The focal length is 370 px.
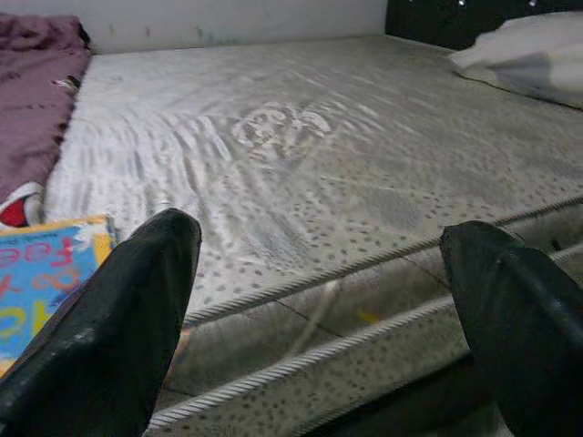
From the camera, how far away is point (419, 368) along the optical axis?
454mm

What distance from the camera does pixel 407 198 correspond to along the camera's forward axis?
478 mm

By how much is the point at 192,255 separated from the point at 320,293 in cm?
27.1

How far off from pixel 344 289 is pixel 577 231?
34.7 centimetres

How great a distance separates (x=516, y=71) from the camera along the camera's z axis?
0.907 meters

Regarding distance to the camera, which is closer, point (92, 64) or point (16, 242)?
point (16, 242)

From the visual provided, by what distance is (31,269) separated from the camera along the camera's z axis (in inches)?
13.46

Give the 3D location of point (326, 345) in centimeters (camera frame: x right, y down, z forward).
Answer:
(3.5, 12.8, 36.1)

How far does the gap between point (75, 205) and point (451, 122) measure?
26.09 inches

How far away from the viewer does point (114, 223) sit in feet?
1.430

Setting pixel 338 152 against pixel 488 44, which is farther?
pixel 488 44

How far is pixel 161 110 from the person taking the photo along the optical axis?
783 millimetres

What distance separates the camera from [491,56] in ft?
3.154

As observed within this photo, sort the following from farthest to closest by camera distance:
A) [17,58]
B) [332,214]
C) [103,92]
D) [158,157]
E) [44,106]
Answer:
[17,58]
[103,92]
[44,106]
[158,157]
[332,214]

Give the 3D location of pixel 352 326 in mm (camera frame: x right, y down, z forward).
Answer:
(62, 112, 368)

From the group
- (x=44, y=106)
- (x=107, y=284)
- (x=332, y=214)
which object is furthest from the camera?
(x=44, y=106)

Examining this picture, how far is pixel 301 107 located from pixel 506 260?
0.760 meters

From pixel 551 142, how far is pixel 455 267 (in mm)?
696

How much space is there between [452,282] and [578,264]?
0.541m

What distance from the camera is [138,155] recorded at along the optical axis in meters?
0.598

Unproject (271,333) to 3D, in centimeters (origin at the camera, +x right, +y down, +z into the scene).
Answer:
(-1.8, 10.8, 33.4)

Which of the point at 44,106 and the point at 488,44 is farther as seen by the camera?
the point at 488,44

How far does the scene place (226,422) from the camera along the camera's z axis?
347 mm
